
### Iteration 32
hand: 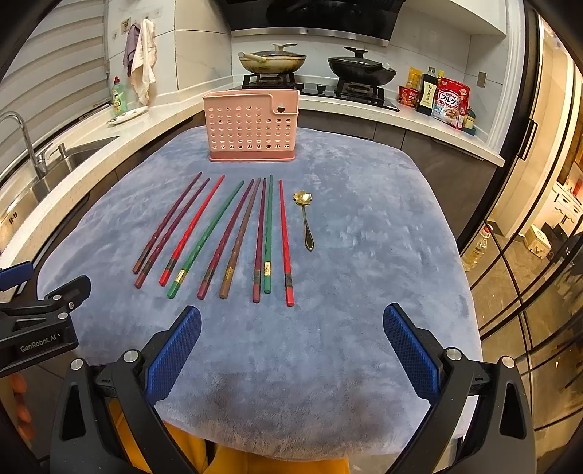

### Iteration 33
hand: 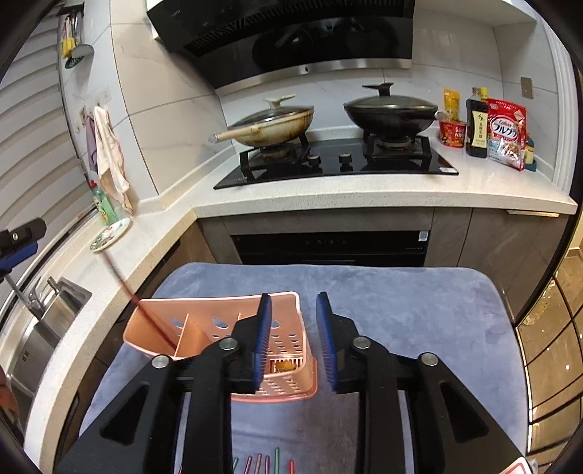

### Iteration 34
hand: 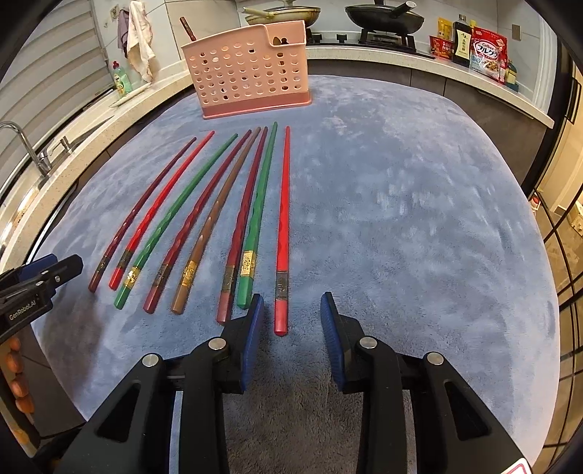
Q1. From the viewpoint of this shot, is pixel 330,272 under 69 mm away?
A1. Nope

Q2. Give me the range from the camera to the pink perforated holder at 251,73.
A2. About 257 mm

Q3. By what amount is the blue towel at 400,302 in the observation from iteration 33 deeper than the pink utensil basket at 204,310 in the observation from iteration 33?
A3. About 102 mm

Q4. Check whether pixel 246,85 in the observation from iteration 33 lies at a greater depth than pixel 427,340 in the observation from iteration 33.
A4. Yep

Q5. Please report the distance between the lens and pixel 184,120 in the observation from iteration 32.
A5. About 642 mm

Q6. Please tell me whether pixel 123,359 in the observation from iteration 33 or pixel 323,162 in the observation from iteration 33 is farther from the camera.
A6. Pixel 323,162 in the observation from iteration 33

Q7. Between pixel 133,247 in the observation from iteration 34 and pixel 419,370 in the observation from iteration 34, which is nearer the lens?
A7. Pixel 419,370 in the observation from iteration 34

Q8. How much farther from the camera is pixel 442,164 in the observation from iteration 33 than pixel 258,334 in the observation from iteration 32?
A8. 319 mm

